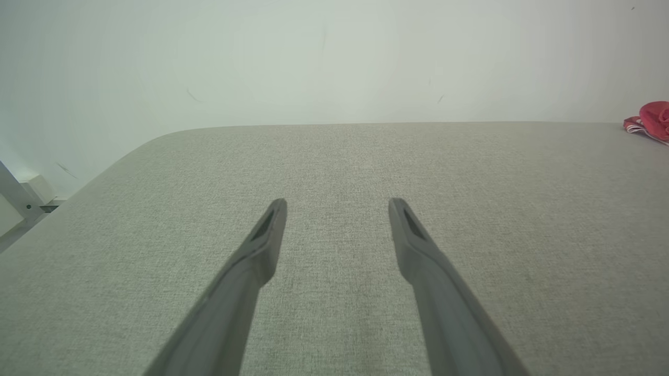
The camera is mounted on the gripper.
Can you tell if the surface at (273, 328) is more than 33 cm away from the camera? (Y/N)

N

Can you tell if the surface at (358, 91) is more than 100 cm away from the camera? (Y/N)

N

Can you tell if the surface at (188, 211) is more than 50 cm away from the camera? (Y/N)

N

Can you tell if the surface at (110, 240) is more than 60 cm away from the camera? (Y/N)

N

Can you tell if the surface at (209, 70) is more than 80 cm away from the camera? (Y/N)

N

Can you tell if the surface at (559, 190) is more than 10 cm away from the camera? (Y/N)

Y

